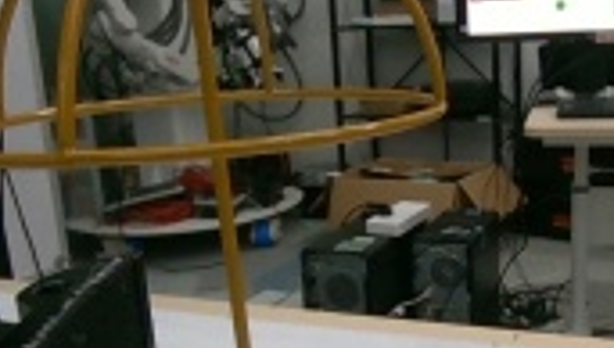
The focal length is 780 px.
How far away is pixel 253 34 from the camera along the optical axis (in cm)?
321.3

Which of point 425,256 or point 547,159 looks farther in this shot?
point 547,159

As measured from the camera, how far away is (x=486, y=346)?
489 mm

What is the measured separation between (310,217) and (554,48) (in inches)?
50.16

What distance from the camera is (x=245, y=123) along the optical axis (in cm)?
379.8

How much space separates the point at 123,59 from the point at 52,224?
2.238ft

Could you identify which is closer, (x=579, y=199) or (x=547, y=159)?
(x=579, y=199)

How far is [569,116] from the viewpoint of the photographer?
1543mm

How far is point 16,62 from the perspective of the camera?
259.0 centimetres

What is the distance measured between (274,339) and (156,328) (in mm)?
94

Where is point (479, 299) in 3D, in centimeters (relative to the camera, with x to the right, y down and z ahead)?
(42.4, 30.8, 186.4)

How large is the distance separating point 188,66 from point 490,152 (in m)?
1.289

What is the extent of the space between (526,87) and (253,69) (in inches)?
44.30

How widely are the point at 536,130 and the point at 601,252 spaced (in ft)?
4.996

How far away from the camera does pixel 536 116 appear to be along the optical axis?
1580 millimetres

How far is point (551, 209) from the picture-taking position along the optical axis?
2.868 metres

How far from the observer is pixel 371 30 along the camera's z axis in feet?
11.529

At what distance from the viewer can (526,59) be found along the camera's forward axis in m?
3.213

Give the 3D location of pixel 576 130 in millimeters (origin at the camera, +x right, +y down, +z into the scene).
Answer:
(491, -80, 1381)

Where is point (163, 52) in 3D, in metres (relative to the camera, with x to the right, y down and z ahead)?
(-0.508, -0.438, 3.007)
